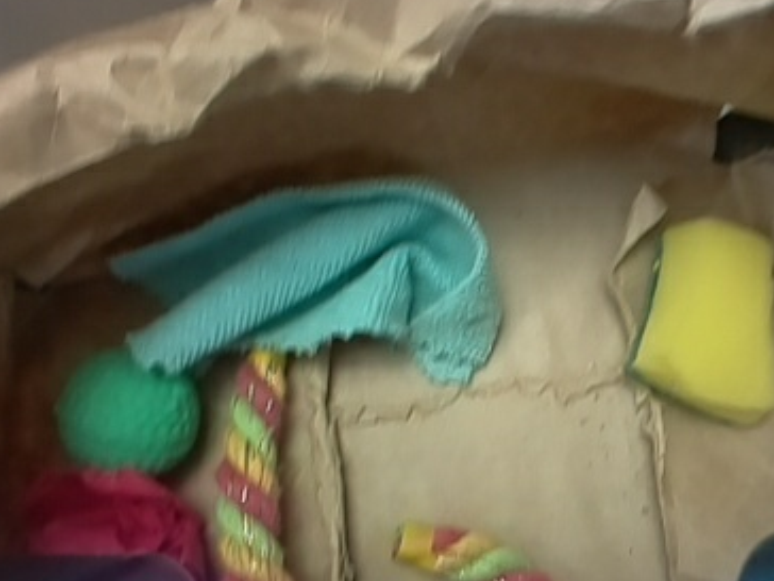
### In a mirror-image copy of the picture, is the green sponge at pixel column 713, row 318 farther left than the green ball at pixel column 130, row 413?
yes

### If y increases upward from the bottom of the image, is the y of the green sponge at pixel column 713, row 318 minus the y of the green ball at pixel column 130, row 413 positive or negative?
positive

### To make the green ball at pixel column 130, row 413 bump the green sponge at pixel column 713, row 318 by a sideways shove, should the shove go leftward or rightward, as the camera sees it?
rightward

